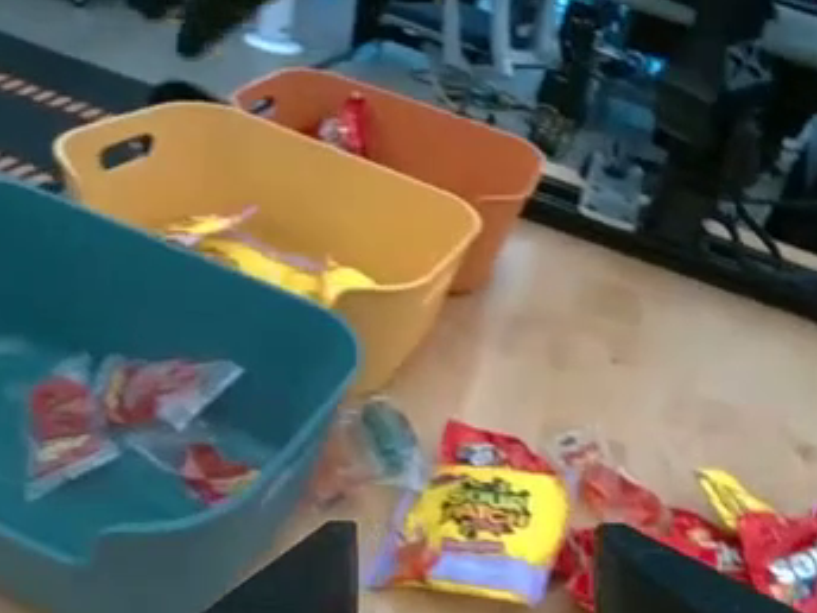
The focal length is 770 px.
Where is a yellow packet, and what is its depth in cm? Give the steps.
Pixel: (478, 531)
Endpoints: (395, 521), (562, 542)
Apparent span = √((562 - 395)² + (542 - 521)²) = 168 px
Actual span ≈ 7.5 cm
Depth = focal length · actual span / apparent span = 770 · 7.5 / 168 = 34.4 cm
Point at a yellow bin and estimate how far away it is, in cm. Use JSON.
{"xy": [347, 212], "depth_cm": 46.6}
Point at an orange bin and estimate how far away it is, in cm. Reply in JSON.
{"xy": [464, 155], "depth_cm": 58.9}
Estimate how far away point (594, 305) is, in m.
0.569
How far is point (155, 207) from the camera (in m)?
0.452
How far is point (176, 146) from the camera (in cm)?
45.3
